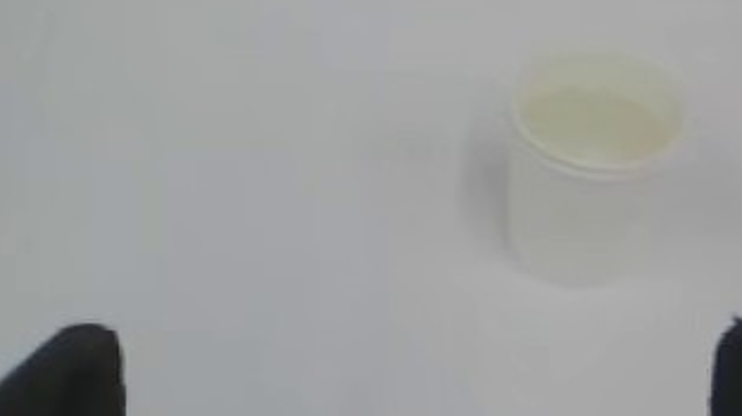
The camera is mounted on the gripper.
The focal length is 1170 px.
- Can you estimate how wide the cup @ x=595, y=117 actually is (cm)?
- 5.9 centimeters
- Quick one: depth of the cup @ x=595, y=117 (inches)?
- 19.4 inches
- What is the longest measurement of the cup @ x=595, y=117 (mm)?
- 99 millimeters
